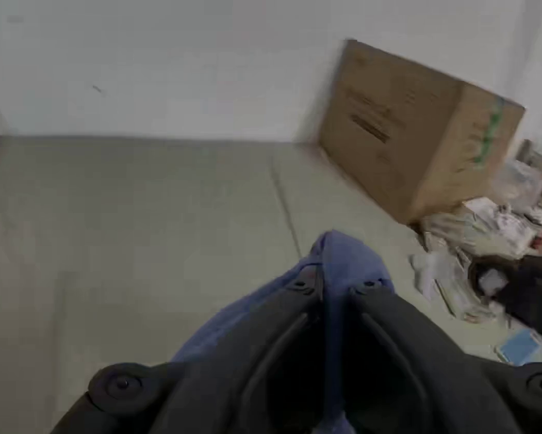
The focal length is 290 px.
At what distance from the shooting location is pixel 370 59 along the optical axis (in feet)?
2.894

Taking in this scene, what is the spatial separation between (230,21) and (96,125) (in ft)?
1.934

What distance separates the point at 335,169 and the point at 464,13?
110.3 cm

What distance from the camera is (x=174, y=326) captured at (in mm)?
474

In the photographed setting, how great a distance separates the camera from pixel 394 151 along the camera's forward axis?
83.9 centimetres

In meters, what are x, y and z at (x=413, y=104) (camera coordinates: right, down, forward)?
(0.418, -0.324, 0.744)

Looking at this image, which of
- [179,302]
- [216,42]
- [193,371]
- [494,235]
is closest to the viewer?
[193,371]

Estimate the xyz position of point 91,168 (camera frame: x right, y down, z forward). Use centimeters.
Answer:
(-50.6, -10.4, 72.7)

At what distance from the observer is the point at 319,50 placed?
100.1 centimetres

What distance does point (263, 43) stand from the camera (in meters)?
0.918

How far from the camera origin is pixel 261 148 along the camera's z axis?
42.34 inches

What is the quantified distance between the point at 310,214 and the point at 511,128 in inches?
33.49

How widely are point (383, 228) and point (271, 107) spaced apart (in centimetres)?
63.8

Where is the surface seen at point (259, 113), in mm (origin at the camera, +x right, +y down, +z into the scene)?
(-52, -398, 1099)

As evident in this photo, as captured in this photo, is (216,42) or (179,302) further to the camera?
(216,42)

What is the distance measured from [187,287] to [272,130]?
80.6cm

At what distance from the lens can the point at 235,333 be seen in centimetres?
8.0

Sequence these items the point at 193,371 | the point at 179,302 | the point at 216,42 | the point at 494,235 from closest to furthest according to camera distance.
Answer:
the point at 193,371
the point at 179,302
the point at 494,235
the point at 216,42

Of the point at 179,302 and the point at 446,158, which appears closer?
the point at 179,302

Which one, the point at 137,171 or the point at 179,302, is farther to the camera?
the point at 137,171

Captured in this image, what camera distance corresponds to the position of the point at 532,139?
1605mm

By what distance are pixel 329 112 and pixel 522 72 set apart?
1.482 metres

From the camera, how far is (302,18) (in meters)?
0.893
